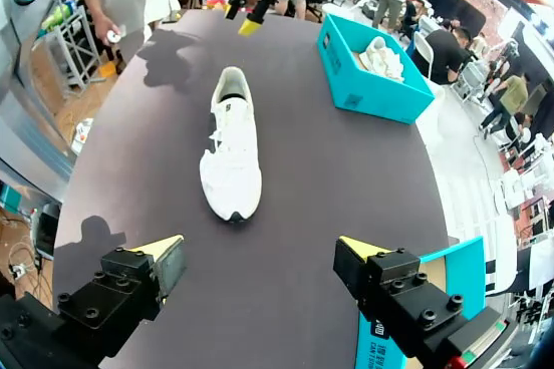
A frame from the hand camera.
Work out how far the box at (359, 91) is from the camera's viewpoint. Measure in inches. Estimated at 19 inches.
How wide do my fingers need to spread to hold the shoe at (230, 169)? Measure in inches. Around 3 inches across.
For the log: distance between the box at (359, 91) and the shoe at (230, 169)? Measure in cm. Roughly 38 centimetres in a straight line.
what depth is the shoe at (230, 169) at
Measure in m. 0.33 metres from the camera.
